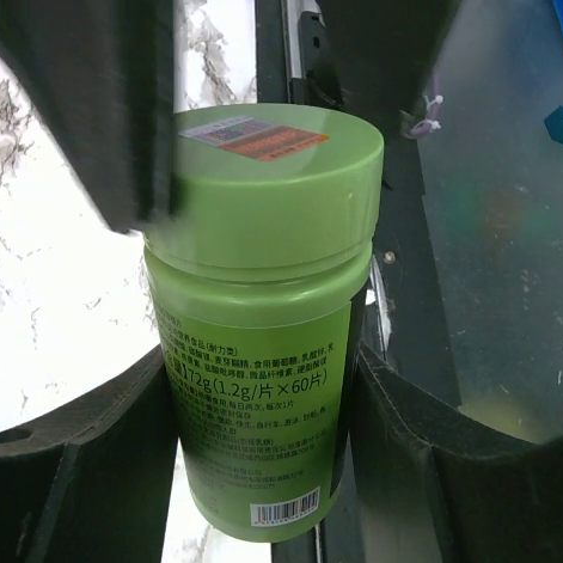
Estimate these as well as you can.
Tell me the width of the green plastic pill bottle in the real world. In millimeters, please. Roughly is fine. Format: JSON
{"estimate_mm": 44}
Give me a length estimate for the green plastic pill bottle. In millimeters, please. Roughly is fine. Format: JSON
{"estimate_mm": 111}
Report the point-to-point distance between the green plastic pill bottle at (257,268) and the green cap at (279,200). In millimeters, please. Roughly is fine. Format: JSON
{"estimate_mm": 13}
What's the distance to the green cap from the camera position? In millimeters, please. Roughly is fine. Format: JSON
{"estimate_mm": 73}
